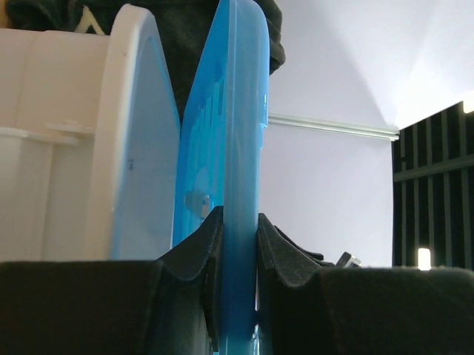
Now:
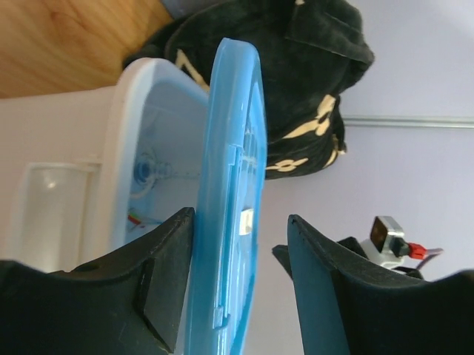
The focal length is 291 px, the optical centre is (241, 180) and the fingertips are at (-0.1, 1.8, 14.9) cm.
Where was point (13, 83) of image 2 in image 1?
out of view
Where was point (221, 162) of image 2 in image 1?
[254, 145]
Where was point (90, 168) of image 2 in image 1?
[66, 138]
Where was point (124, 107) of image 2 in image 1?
[127, 62]
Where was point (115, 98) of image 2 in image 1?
[111, 48]
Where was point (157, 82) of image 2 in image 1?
[145, 38]
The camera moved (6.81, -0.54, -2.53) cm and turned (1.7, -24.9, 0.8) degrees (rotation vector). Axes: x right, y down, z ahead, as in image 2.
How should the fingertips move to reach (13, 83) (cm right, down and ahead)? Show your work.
Match in image 1: out of view, so can't triangulate
Estimated depth ≈ 26.2 cm
Right of the camera ≈ -20.9 cm
Down from the camera ≈ -8.8 cm
Offset = (right, down, depth) - fingertips = (-20.9, -8.8, 26.2) - (-0.1, 1.8, 14.9) = (-20.8, -10.6, 11.3) cm
Is that point where the fingertips would close? no
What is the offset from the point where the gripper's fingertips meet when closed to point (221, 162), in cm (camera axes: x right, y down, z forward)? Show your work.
Match in image 1: (254, 145)
Lens distortion: small
With the camera's turn undone = (254, 145) rotated by (-1.7, 24.9, -0.8) degrees = (391, 149)
Parallax in x = 391 - 221 = 170 px
Pixels from centre = 391 - 241 = 150 px
Depth = (focal length * move right - pixels from centre * move ahead) / parallax = (291 * 6.81 - 150 * (-2.53)) / 170 = (1981.71 - (-379.5)) / 170 = 2361.21 / 170 = 13.9 cm
Right of the camera = (x - centre x) * depth / focal length = (221 - 241) * 13.9 / 291 = -1.0 cm
Down from the camera = (y - centre y) * depth / focal length = (162 - 180) * 13.9 / 291 = -0.9 cm
Offset = (right, down, depth) - fingertips = (-1.0, -0.9, 13.9) - (-0.1, 1.8, 14.9) = (-0.9, -2.7, -1.0) cm
Is that point where the fingertips would close? no
